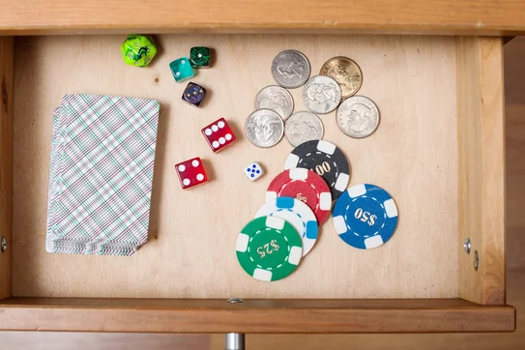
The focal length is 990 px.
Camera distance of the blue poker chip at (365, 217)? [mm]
597 mm
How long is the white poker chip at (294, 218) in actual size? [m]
0.036 m
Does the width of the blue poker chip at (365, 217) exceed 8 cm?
no
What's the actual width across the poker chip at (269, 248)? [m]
0.039 m
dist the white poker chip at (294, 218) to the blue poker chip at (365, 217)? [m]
0.043 m
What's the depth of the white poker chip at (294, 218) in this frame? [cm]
59.5 cm
